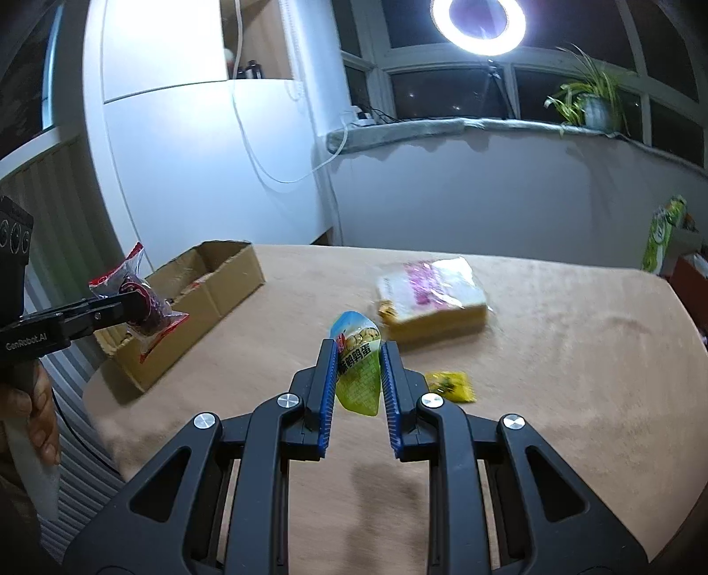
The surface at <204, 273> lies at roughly 46 cm from the camera.
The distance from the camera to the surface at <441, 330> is 25 cm.
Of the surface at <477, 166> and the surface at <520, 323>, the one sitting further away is the surface at <477, 166>.
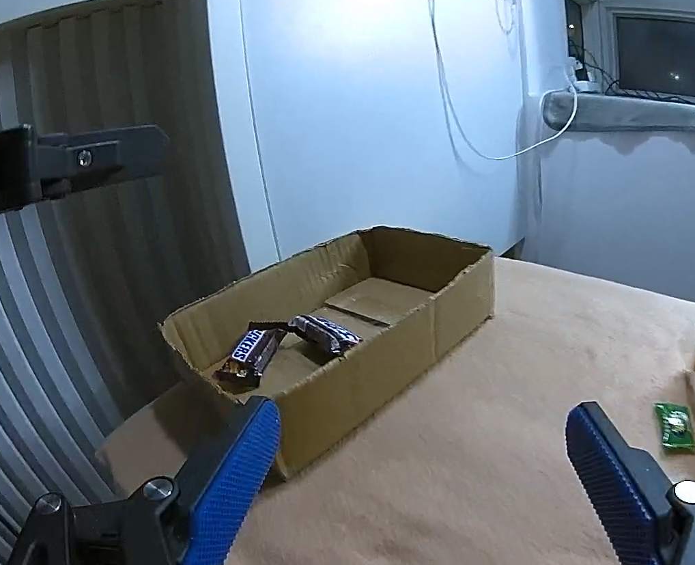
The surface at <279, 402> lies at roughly 22 cm from the camera.
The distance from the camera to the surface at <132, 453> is 28 cm.
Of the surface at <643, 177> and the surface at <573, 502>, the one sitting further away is the surface at <643, 177>.
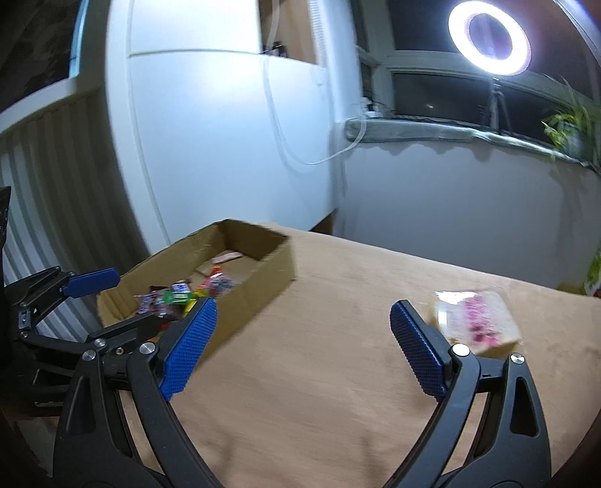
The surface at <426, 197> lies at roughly 66 cm from the camera.
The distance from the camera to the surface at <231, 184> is 45 cm.
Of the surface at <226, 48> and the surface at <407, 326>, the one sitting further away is the surface at <226, 48>.
